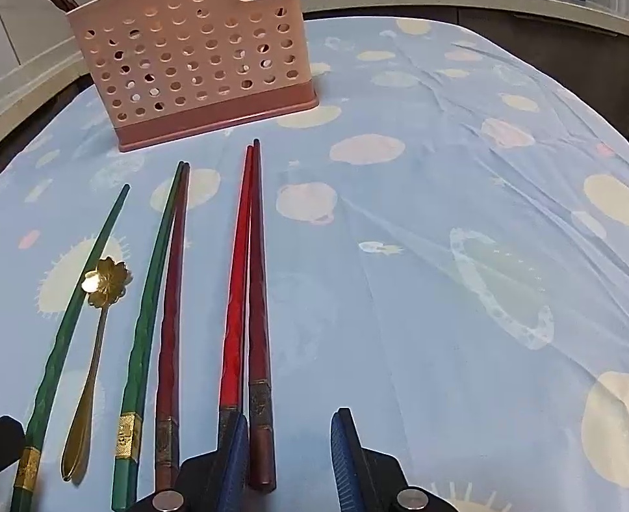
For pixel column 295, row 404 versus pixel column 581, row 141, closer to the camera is pixel column 295, row 404.
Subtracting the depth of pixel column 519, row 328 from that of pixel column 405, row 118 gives 14.6 cm.
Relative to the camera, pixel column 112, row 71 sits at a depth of 28.2 cm.
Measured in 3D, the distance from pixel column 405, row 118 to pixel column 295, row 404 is 23.5 cm.
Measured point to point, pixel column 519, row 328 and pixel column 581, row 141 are 21.0 cm apart.
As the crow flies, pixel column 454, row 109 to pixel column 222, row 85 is 18.7 cm.
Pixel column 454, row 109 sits 30.1 cm from the camera.
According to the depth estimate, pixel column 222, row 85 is 30.6 cm from the camera.
